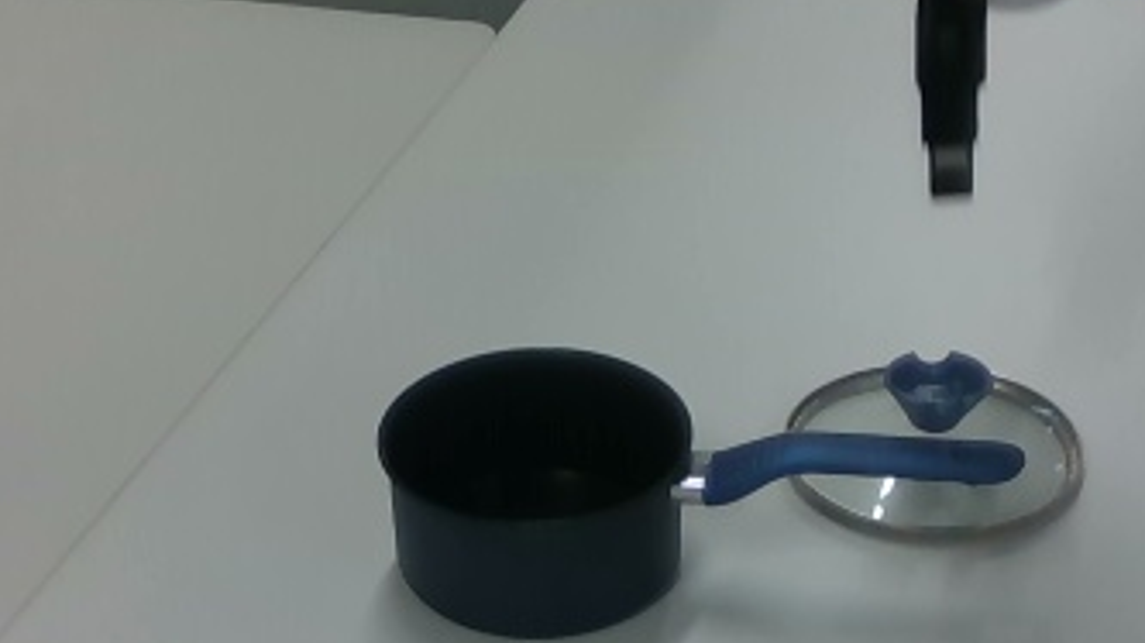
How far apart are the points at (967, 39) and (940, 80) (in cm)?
2.5
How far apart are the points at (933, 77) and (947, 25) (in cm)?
2.9
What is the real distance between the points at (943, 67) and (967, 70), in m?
0.012
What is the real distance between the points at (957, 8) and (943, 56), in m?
0.032
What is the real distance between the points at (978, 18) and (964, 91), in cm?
5.3
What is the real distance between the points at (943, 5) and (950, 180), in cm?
9.1
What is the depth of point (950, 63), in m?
1.022
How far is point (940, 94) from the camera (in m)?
1.031
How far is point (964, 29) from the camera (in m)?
1.038
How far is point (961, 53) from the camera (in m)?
1.017
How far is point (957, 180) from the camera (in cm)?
107.7
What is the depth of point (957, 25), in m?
1.031
